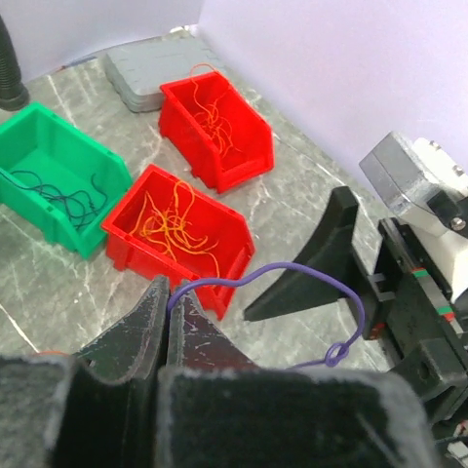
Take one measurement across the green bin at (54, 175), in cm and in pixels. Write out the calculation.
Real size ≈ 13.0 cm
Edge pixels: (20, 216), (78, 130)
Size in the image = √((78 − 20)² + (216 − 130)²) = 104 px
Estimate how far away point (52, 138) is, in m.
0.569
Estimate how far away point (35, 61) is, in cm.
66.5
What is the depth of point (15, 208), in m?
0.529
